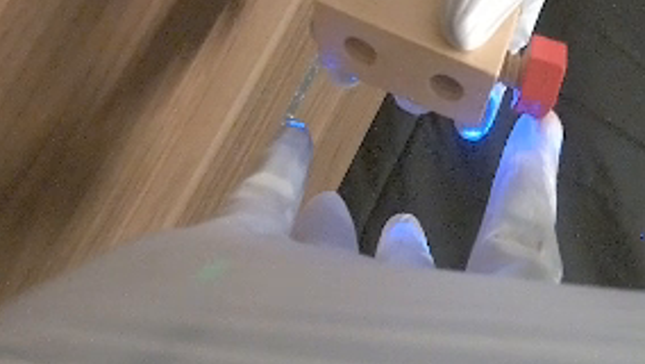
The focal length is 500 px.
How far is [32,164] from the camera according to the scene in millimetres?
227

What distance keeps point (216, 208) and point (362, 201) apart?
295 mm

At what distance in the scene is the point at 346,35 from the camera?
0.164 meters

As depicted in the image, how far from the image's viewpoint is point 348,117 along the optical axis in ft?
1.825

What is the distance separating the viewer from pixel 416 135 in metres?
0.650

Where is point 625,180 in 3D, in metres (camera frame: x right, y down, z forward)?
(0.404, -0.002, 0.598)

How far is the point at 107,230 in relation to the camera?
286mm

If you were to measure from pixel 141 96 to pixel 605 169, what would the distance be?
57.0 cm

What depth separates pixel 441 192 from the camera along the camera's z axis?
0.633 metres

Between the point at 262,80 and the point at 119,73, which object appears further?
the point at 262,80

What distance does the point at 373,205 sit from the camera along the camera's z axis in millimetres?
645

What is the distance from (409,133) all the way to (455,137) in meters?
0.060

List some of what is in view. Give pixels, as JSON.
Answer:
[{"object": "red-headed screw", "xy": [539, 73]}]

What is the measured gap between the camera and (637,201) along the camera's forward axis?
59.2 cm

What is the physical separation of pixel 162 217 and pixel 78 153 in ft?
0.281

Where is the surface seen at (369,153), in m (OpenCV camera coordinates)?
(0.064, -0.033, 0.654)
